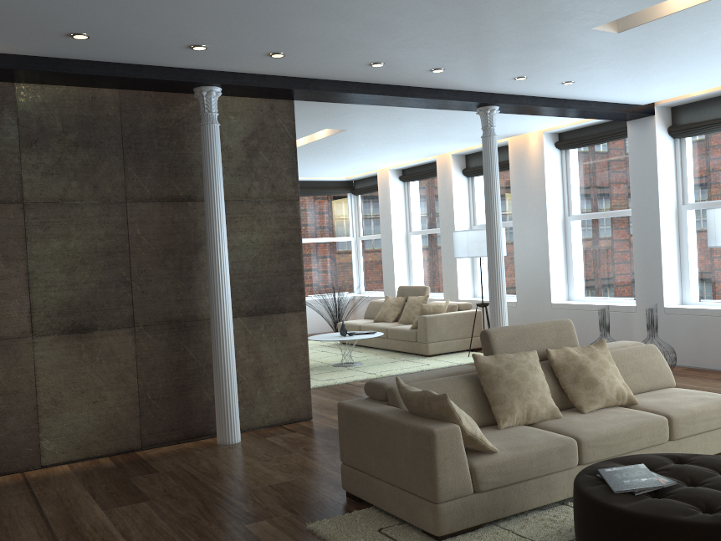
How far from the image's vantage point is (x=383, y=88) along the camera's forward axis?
21.9 ft

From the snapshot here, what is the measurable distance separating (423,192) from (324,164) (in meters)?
2.03

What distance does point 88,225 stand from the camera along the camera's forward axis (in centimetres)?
578

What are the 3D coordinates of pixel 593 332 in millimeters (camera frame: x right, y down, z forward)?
(2991, 795, 9517)

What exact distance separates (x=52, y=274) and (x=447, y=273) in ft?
24.5

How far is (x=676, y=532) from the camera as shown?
292cm

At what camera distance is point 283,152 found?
663 cm

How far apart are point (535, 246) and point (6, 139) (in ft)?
23.1

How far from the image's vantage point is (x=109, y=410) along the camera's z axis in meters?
5.85

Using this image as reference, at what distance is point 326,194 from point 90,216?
916 centimetres

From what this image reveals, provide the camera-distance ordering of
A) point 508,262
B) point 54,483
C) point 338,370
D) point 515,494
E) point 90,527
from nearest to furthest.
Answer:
point 515,494, point 90,527, point 54,483, point 338,370, point 508,262

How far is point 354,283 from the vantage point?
598 inches

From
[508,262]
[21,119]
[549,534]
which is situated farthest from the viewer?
[508,262]

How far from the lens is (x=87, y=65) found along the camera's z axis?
5.38m

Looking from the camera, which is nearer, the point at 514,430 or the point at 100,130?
the point at 514,430

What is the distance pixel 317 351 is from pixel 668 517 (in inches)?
345

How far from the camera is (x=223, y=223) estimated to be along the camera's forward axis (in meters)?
6.04

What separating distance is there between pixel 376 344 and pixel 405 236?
2.93 metres

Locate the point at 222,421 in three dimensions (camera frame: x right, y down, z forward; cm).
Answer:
(-112, 123, 602)

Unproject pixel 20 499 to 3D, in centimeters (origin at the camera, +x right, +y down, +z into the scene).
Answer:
(-223, 150, 486)

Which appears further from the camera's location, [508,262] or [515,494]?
[508,262]

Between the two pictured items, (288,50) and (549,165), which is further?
(549,165)

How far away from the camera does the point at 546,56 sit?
237 inches
